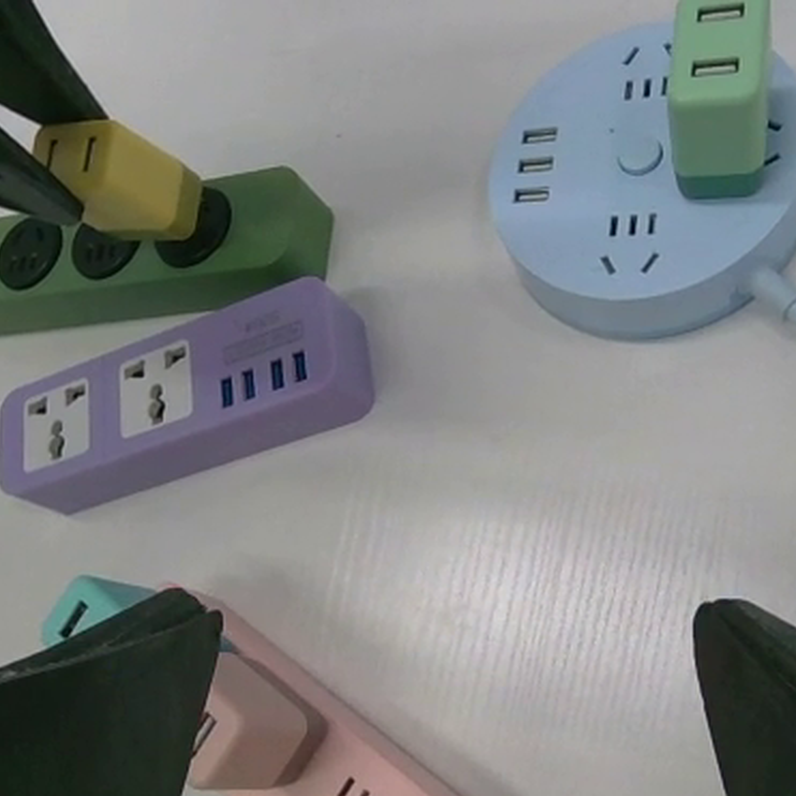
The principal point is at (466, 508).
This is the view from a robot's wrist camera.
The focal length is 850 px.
(1) In cm, what are the coordinates of the plug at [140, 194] in a camera-aligned frame (x right, y down, z forward) whose origin is the gripper's fingertip point?
Solution: (-11.1, -12.8, 14.1)
